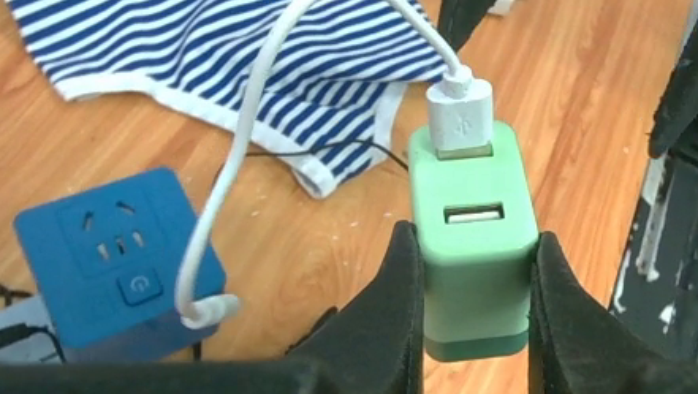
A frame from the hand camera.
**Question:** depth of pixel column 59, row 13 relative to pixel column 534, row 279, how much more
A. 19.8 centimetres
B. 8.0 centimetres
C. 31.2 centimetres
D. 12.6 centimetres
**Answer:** C. 31.2 centimetres

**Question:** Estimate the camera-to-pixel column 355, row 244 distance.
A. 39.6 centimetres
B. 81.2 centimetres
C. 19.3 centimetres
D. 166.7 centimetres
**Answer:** A. 39.6 centimetres

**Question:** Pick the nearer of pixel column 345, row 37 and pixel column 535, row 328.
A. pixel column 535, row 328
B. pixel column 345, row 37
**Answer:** A. pixel column 535, row 328

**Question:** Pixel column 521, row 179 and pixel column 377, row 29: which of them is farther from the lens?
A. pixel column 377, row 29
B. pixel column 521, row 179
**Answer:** A. pixel column 377, row 29

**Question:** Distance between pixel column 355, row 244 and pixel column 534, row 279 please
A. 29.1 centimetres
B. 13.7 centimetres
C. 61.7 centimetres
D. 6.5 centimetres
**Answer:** A. 29.1 centimetres

